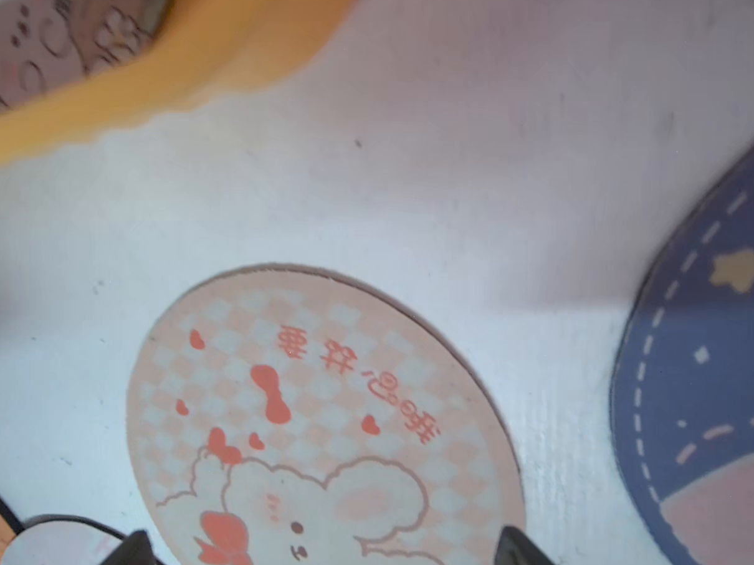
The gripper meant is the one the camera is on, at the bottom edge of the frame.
### How much do the fingers need to go left or right to get in line with the bunny coaster at [325, 469], in inches?
0.2 inches to the left

### How far forward is the bunny coaster at [325, 469], measured from the fingertips along where the gripper points, in inches?
2.8 inches

